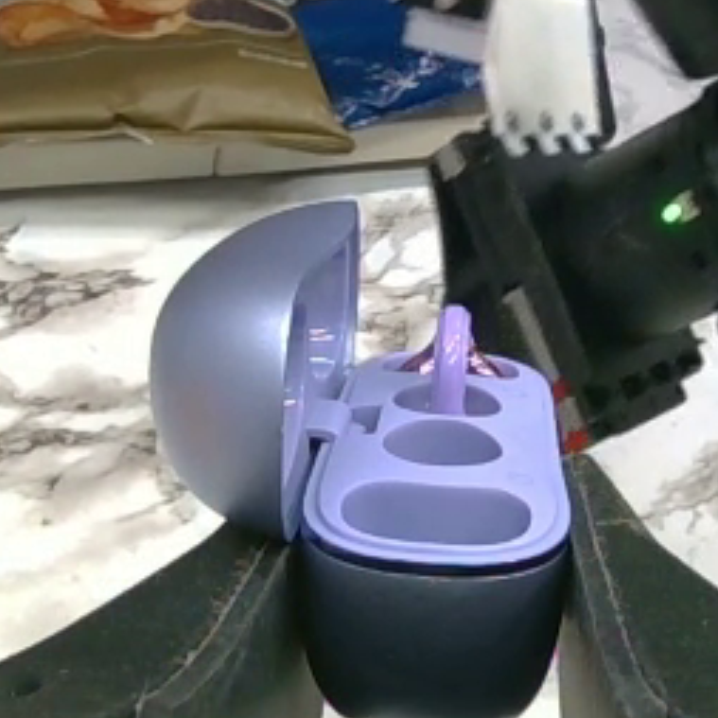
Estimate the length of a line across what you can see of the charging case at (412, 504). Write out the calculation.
True span ≈ 5.5 cm
Edge pixels: (233, 237), (537, 690)
Apparent span = √((537 - 233)² + (690 - 237)²) = 546 px
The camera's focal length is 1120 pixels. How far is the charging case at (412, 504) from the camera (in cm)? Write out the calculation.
Depth = focal length × true span / apparent span = 1120 × 5.5 / 546 = 11.3 cm
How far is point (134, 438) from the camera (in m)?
0.387
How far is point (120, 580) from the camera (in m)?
0.342
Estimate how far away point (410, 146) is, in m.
0.568
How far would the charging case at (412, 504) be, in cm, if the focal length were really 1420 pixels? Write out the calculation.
Depth = focal length × true span / apparent span = 1420 × 5.5 / 546 = 14.3 cm
